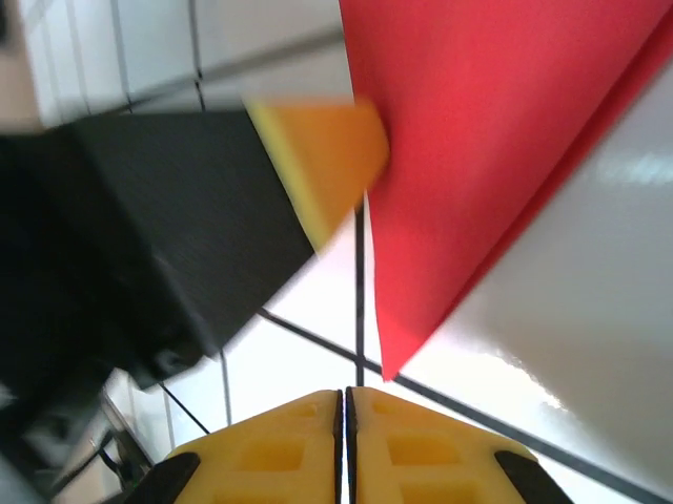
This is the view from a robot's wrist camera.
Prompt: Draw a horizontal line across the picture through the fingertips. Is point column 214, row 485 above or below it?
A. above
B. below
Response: B

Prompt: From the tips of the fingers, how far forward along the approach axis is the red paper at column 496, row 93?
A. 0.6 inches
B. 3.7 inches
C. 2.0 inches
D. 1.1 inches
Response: D

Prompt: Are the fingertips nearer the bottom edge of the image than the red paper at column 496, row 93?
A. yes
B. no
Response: A

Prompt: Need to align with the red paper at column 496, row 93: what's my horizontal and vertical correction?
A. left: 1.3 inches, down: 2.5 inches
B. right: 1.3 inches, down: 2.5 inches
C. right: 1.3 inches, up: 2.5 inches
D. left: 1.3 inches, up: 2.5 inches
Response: C

